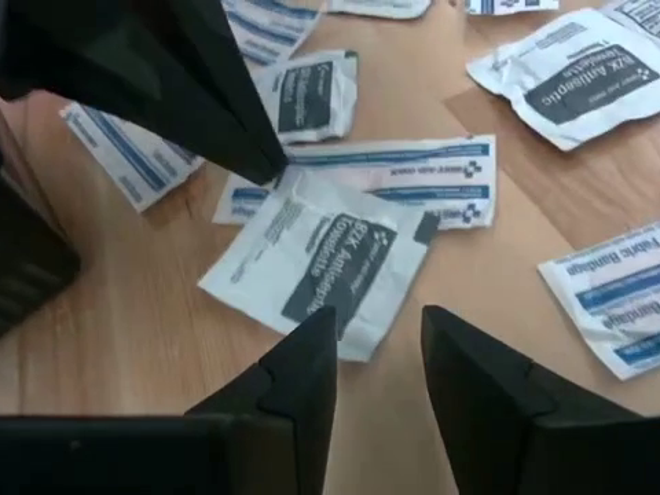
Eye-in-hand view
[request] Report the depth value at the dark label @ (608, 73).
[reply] 14.4 centimetres
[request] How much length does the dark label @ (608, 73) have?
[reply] 3.8 centimetres
